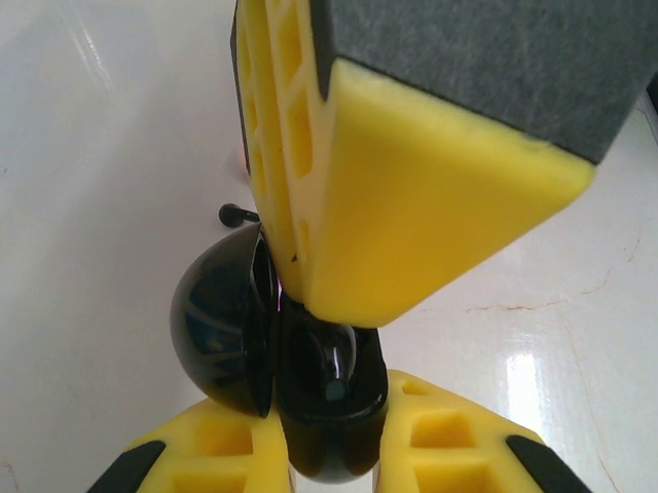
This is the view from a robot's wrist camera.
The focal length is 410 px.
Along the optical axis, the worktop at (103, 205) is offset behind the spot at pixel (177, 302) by 0.19 meters.
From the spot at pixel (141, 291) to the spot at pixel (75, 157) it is 0.13 meters.
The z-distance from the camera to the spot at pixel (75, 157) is 0.28 meters.
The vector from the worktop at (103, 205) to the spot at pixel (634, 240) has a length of 0.34 meters.
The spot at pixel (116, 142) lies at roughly 0.29 meters from the camera.
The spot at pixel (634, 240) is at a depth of 0.26 meters.
